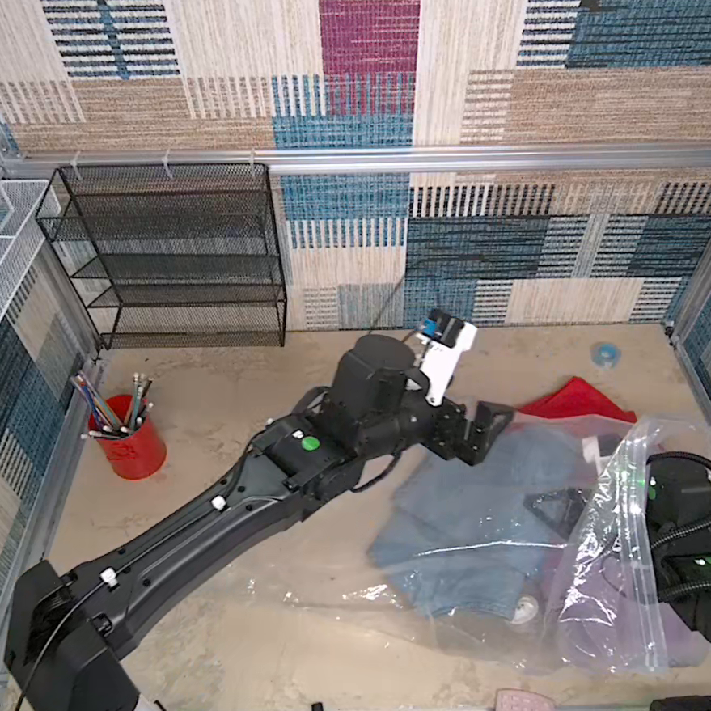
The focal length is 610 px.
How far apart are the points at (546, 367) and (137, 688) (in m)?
0.942
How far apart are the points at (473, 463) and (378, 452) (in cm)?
10.3
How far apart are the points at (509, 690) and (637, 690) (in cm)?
17.4
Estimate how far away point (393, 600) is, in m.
0.807
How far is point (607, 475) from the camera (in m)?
0.658
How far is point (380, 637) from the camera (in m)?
0.858
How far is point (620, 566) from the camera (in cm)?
64.3
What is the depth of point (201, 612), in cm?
88.6
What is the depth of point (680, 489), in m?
0.642
